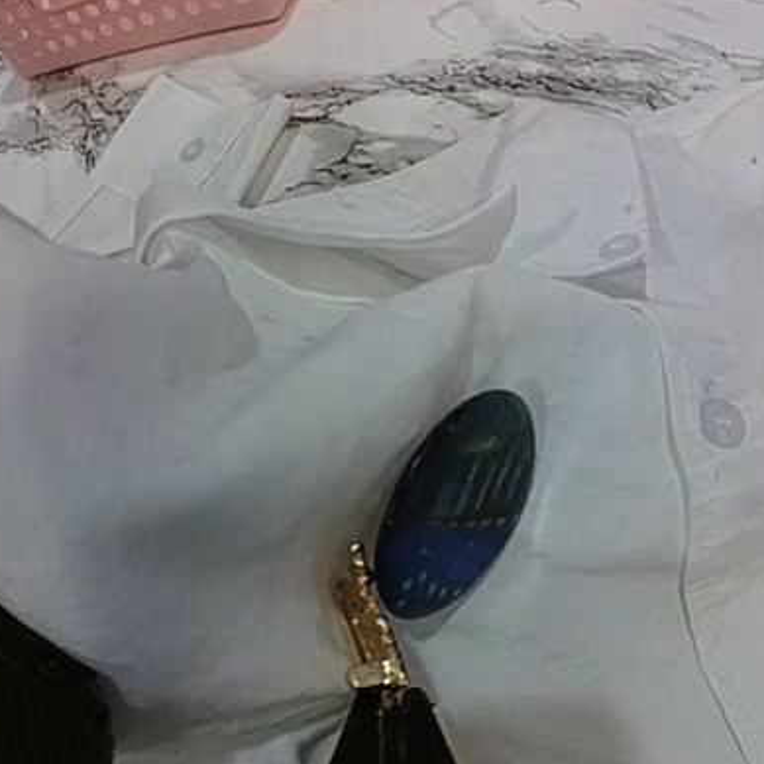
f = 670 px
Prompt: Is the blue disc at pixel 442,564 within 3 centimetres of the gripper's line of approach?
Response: yep

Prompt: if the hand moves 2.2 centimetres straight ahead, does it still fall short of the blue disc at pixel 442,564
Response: yep

